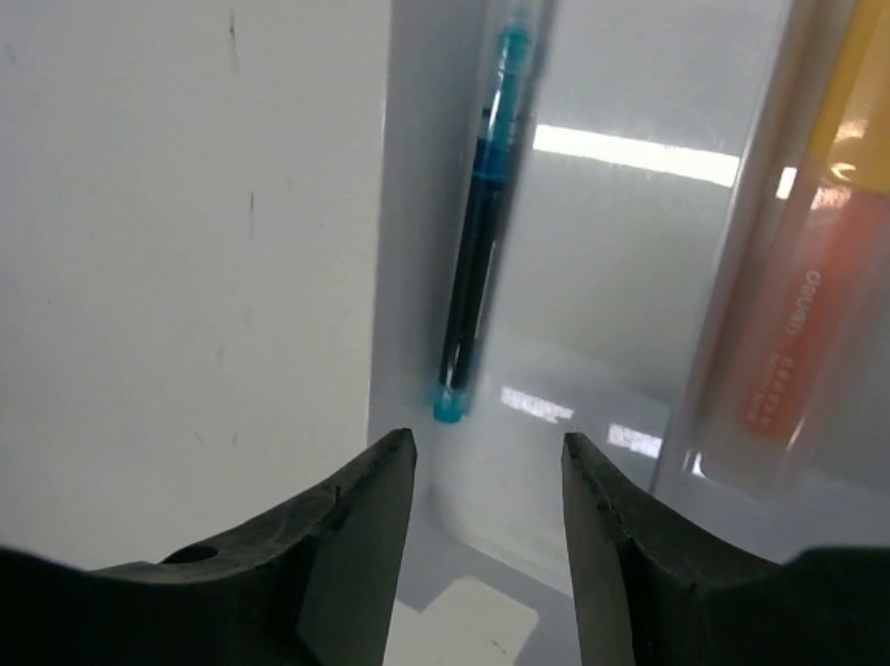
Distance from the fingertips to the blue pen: 10.1 centimeters.
